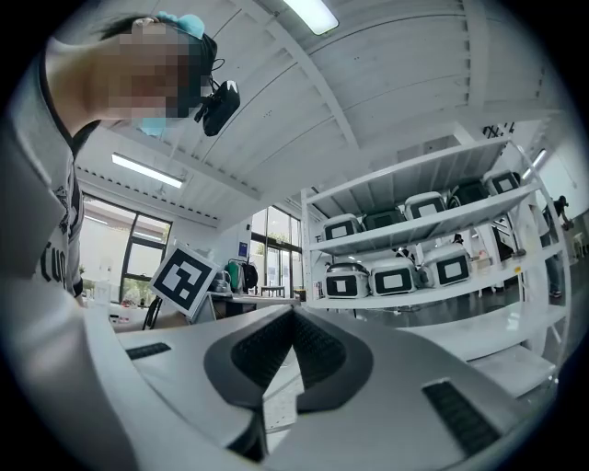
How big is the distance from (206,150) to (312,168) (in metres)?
1.517

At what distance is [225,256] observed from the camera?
303.3cm

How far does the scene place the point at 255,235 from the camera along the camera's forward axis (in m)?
3.780

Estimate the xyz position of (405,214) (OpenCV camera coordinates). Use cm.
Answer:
(77.9, -14.8, 82.0)

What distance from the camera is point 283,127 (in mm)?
1371

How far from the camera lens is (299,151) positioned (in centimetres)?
170.8

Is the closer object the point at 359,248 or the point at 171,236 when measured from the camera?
the point at 359,248

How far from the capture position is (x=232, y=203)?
271.0cm

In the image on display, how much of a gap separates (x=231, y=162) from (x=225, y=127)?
21.54 inches

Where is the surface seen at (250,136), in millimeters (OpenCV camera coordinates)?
(-533, -1212, 1443)

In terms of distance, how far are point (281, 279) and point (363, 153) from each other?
3.690 meters

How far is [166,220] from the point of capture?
241.0 centimetres

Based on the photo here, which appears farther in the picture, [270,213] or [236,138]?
[270,213]

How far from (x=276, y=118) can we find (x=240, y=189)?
1.239 metres

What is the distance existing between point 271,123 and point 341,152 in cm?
99.3

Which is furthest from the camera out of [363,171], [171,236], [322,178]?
[363,171]

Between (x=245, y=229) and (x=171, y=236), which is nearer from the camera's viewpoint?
(x=171, y=236)

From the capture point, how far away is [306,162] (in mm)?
1892

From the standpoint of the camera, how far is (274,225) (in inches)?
173.15

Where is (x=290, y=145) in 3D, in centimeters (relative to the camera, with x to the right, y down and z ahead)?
(-5.4, -117.4, 162.4)

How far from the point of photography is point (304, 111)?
120.4cm

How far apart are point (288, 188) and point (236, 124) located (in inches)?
45.96

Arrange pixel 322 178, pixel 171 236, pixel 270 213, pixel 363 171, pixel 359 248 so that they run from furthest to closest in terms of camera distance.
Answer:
1. pixel 270 213
2. pixel 363 171
3. pixel 171 236
4. pixel 322 178
5. pixel 359 248
